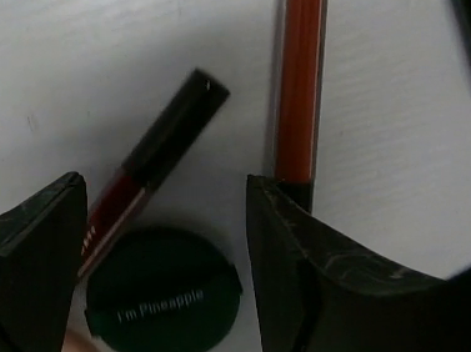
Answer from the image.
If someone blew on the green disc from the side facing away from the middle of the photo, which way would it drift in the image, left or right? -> Right.
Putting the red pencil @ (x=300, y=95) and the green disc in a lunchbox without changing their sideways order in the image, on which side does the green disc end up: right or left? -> Left.
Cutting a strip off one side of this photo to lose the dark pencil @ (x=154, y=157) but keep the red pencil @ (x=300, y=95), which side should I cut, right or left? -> Left.
